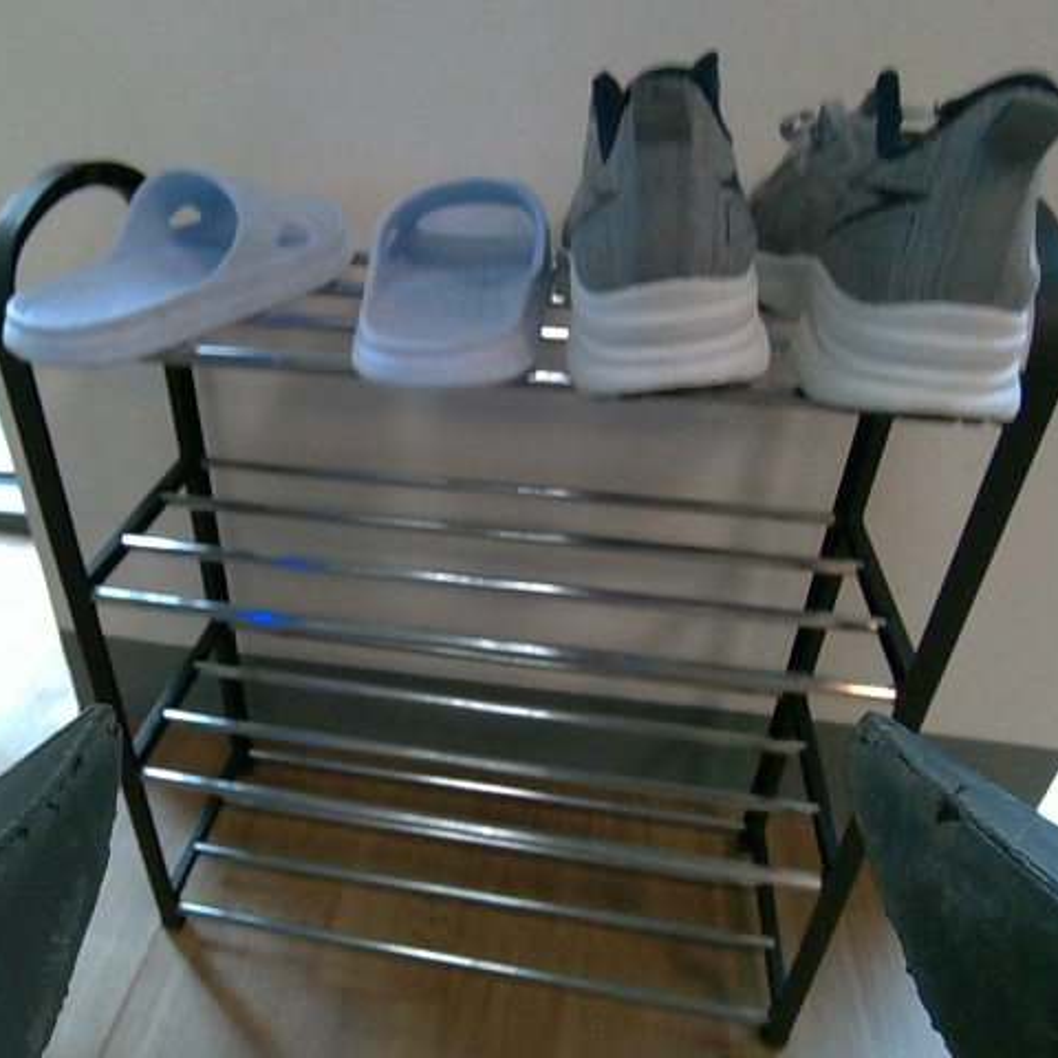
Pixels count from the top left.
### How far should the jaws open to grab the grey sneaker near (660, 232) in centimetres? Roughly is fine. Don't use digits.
Seven centimetres.

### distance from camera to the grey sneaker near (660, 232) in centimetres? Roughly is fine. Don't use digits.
Thirty-three centimetres.

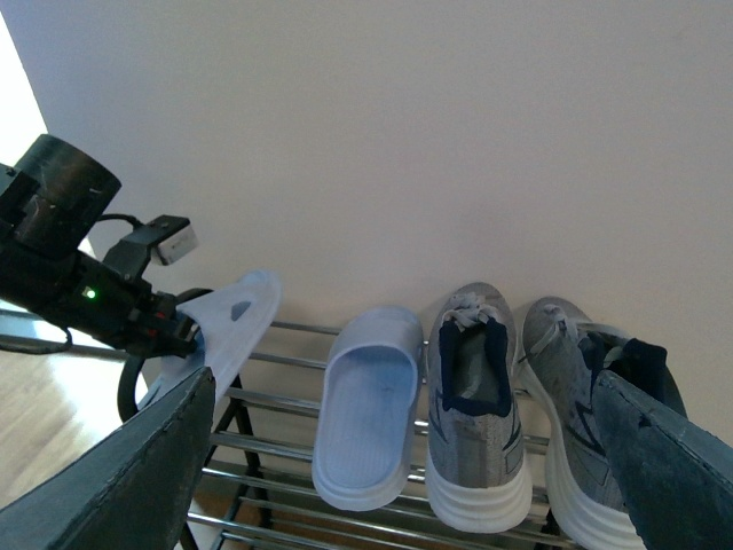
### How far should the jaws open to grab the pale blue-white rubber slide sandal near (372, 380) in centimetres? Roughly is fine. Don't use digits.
Nine centimetres.

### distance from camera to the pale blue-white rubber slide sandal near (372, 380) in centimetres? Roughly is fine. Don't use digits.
Forty-seven centimetres.

